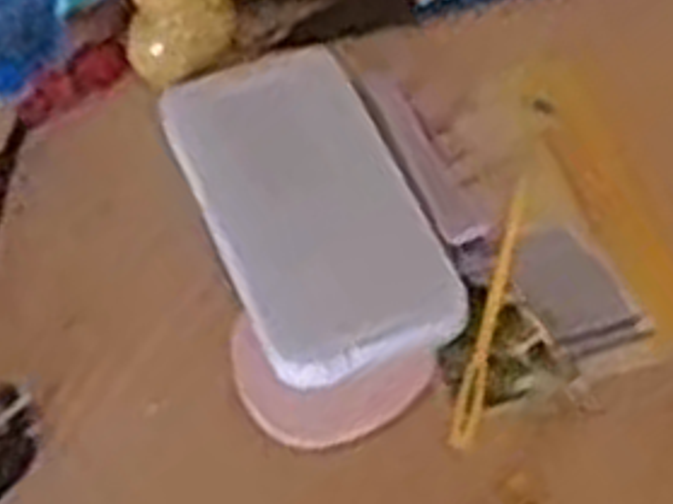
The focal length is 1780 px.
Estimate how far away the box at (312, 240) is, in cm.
36.5
